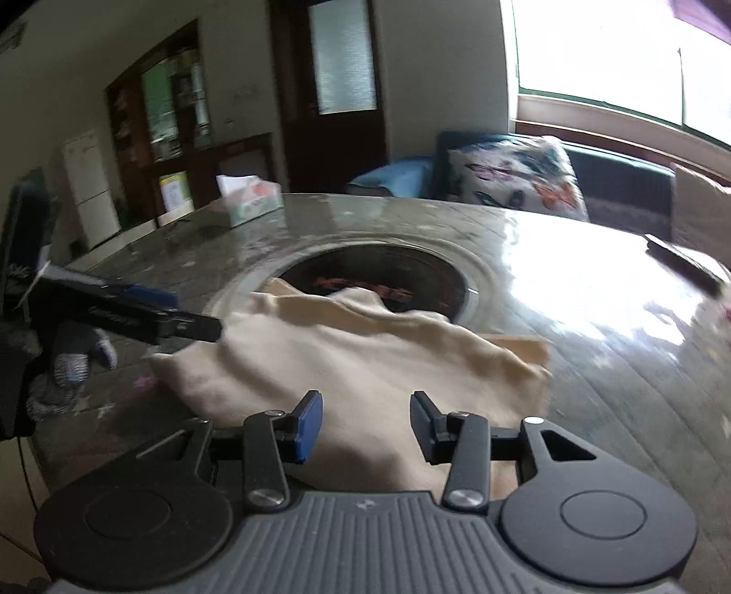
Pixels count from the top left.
In this image, the depth of the spot at (119,261) is roughly 52 cm.
In camera coordinates, the spot at (506,395) has a depth of 19 cm.
Out of the spot at (262,134) and the spot at (383,262), closest to the camera is the spot at (383,262).
The spot at (422,302) sits 33 cm from the camera.
Between the spot at (617,415) and the spot at (171,192), the nearer to the camera turns out to be the spot at (617,415).
Going straight from the spot at (383,262) to the spot at (617,415) covers 30 cm.
